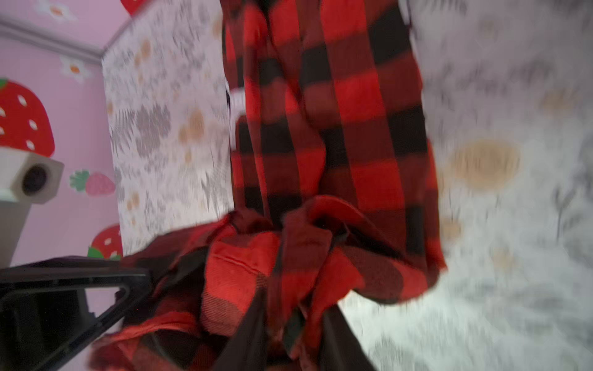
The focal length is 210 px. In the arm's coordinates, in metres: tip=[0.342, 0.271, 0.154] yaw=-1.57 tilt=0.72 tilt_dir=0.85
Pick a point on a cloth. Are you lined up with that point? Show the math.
Cloth: at (332, 74)
Spot straight below the gripper: (366, 231)
Error right in the picture ~ -0.025 m
Error up in the picture ~ 0.143 m
Picture right, in the arm's axes = (cos(yaw), sin(yaw)) = (cos(-1.57), sin(-1.57)) = (0.001, -1.000)
Picture up, in the arm's axes = (-sin(yaw), cos(yaw)) = (1.000, 0.001)
Move = error right * picture right + error up * picture up = -0.025 * (0.001, -1.000) + 0.143 * (1.000, 0.001) = (0.143, 0.025) m
Goal = tip + move = (0.342, 0.271) + (0.143, 0.025) = (0.485, 0.296) m
Distance to move = sqrt(0.143**2 + 0.025**2) = 0.145 m
Lined up (within 0.02 m)? 0.145 >= 0.02, so no
